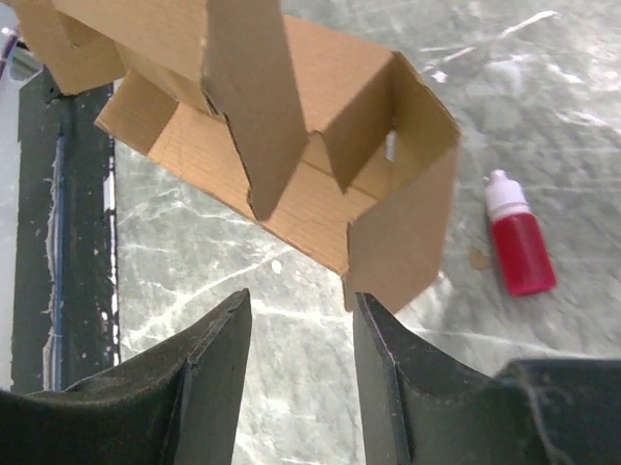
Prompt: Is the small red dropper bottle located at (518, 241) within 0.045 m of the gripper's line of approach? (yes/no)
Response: no

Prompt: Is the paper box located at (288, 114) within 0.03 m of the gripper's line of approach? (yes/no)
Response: no

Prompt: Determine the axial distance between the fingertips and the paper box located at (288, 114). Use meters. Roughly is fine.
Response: 0.03 m

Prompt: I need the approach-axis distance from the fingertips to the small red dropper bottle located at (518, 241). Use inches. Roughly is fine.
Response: 2 in

